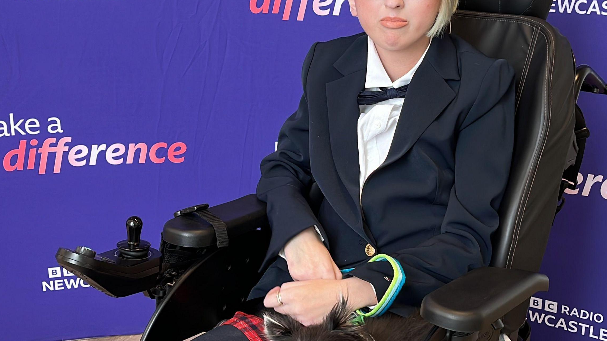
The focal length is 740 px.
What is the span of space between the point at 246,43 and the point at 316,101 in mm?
895

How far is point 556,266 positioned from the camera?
2.34 metres

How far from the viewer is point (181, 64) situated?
251cm

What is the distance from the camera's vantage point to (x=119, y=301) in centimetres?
276

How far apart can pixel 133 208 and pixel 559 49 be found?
1649 mm

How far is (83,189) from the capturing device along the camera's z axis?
2607 mm

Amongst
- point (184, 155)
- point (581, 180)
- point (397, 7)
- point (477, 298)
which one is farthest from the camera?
point (184, 155)

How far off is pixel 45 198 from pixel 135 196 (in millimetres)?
300

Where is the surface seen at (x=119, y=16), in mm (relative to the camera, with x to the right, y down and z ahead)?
(-609, -510, 2444)

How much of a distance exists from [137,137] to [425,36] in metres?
1.32

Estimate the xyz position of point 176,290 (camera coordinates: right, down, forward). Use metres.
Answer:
(-0.26, 0.24, 1.50)

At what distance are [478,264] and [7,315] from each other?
1.87 m

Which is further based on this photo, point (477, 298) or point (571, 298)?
point (571, 298)

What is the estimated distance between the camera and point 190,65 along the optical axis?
2516mm

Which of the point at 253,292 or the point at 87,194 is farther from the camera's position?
the point at 87,194

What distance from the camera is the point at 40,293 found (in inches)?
105

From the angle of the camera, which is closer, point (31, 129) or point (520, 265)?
point (520, 265)

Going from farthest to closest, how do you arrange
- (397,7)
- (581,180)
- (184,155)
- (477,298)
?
1. (184,155)
2. (581,180)
3. (397,7)
4. (477,298)

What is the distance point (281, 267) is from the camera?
157 cm

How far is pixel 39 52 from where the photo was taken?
2431mm

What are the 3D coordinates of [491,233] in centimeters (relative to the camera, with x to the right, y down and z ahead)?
(37, 13, 148)

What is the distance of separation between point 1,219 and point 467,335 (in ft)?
6.14

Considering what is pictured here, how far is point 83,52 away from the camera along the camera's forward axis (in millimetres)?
2460
